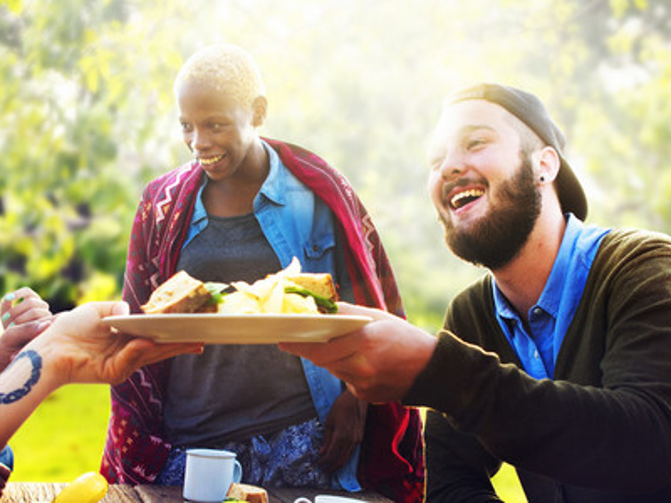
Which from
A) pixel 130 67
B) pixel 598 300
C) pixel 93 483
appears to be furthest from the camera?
pixel 130 67

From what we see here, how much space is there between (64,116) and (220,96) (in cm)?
458

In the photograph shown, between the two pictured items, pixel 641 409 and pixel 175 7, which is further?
pixel 175 7

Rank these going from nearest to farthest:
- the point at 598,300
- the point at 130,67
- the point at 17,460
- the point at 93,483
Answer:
the point at 93,483
the point at 598,300
the point at 130,67
the point at 17,460

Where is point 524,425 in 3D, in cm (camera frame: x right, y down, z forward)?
(47, 43, 218)

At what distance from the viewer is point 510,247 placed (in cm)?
273

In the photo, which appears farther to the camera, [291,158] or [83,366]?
[291,158]

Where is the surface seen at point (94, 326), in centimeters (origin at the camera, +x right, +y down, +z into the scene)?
(-62, 19, 219)

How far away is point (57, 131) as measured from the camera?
23.6 feet

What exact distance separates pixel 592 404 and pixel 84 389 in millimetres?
10217

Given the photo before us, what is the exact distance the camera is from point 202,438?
121 inches

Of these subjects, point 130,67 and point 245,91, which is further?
point 130,67

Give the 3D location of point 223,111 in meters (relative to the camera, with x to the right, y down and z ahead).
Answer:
(-0.40, -0.51, 3.09)

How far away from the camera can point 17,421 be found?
1991mm

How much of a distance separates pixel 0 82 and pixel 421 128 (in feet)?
19.4

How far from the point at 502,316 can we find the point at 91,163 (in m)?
4.99

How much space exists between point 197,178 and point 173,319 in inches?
58.0

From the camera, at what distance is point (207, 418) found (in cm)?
308

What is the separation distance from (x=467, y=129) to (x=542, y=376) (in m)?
0.81

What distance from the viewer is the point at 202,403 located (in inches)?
122

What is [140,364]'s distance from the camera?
2.28 metres

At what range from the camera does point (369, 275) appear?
3148mm

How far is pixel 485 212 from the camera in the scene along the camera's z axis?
2.74m
